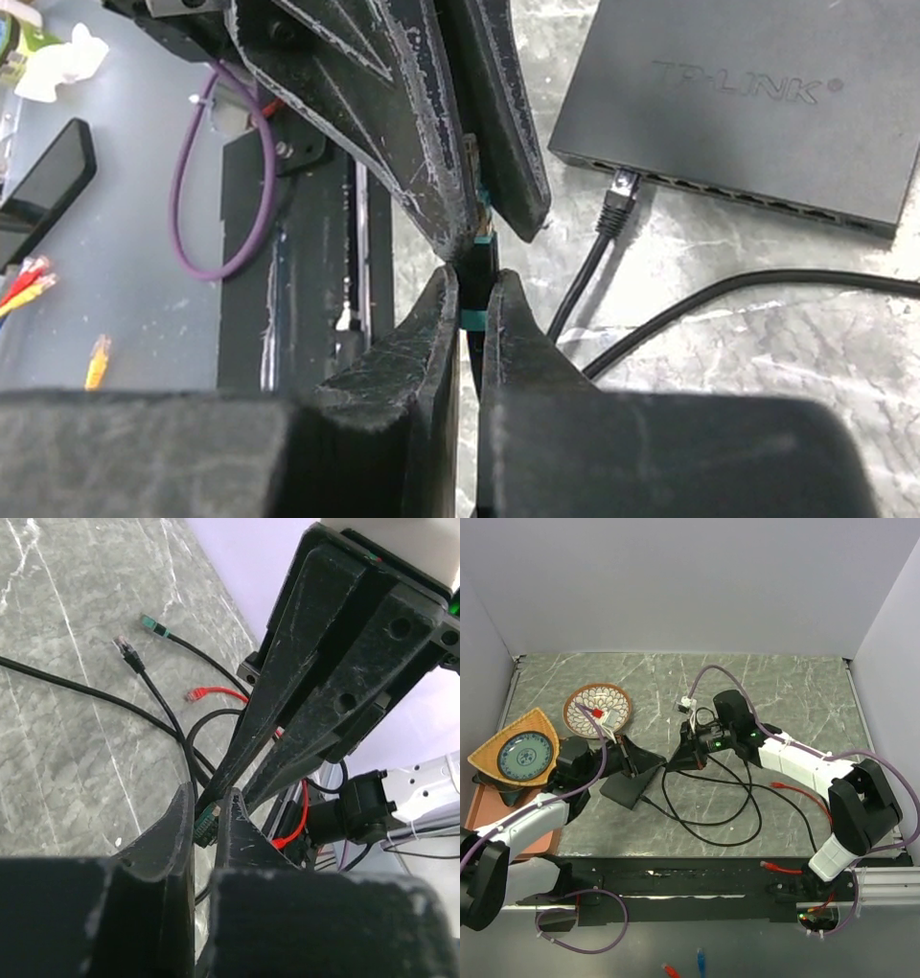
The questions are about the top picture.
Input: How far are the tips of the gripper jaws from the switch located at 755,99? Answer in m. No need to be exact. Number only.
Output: 0.18
